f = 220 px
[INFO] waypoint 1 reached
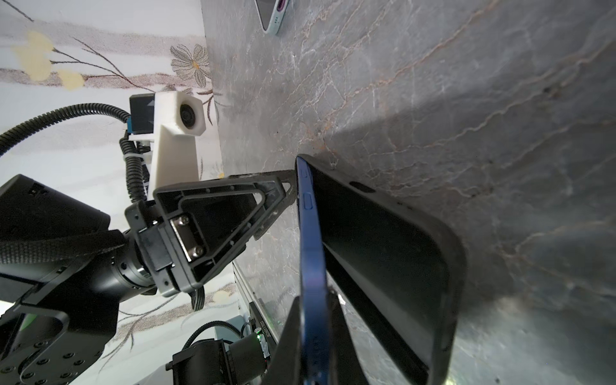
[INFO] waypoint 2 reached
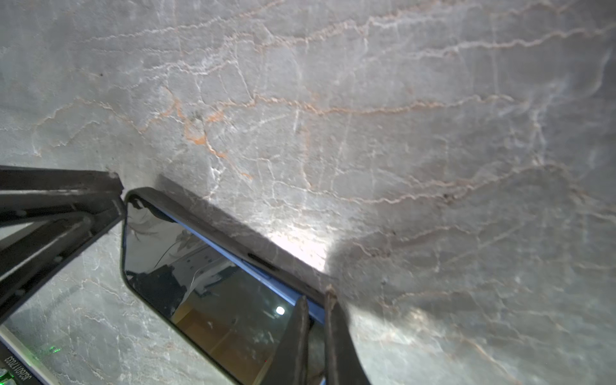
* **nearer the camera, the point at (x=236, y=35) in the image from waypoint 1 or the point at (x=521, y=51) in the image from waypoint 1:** The point at (x=521, y=51) in the image from waypoint 1
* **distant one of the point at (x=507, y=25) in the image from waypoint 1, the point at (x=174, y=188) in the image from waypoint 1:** The point at (x=174, y=188) in the image from waypoint 1
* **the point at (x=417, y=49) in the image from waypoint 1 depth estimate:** 10 cm
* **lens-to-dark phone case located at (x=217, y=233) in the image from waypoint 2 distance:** 13 cm
